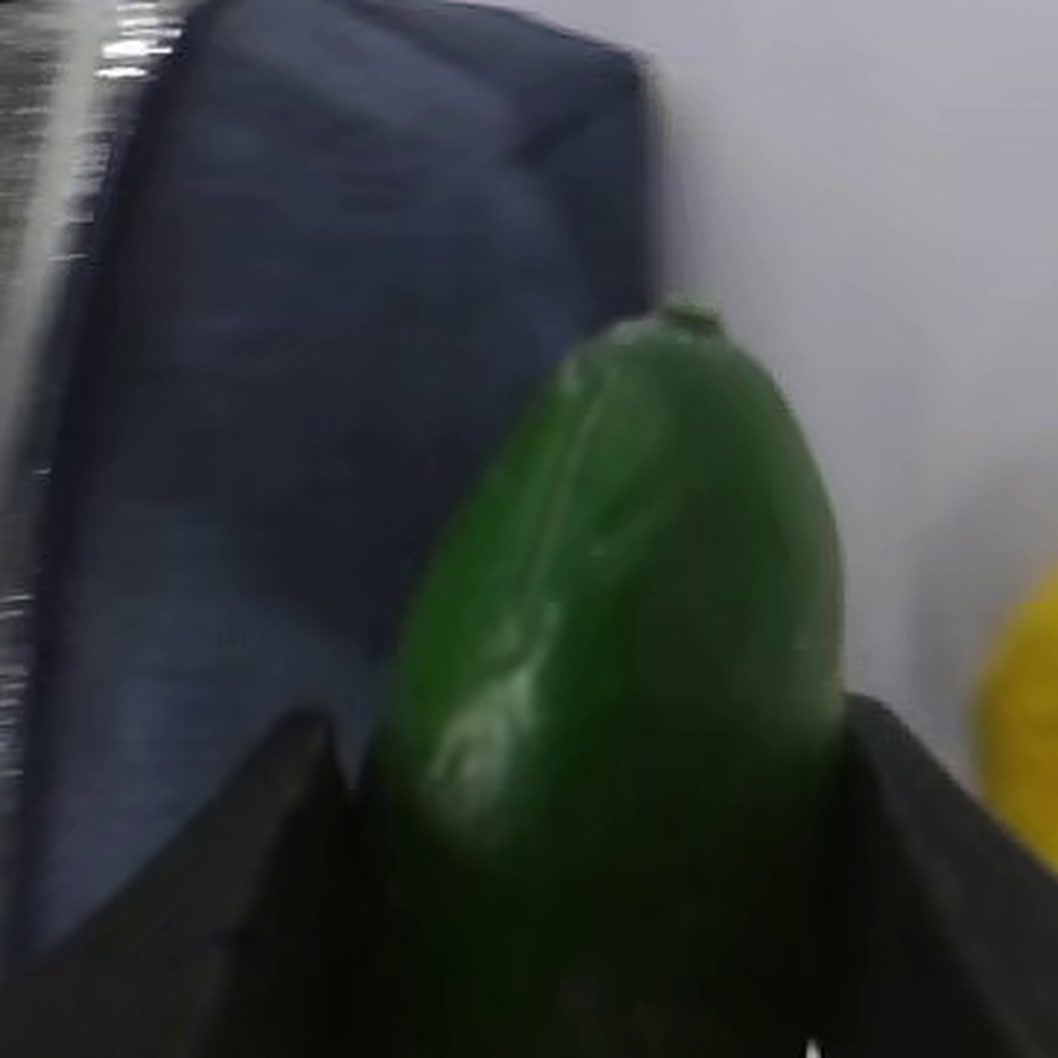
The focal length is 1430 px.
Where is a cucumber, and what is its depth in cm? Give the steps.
Pixel: (594, 811)
Edges: (370, 764), (829, 821)
Size in the image = √((829 − 370)² + (821 − 764)²) = 463 px
Actual size ≈ 3.3 cm
Distance = focal length × actual size / size in the image = 1430 × 3.3 / 463 = 10.2 cm
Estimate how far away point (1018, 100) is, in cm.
25.7
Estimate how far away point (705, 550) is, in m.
0.096
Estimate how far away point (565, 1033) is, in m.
0.096
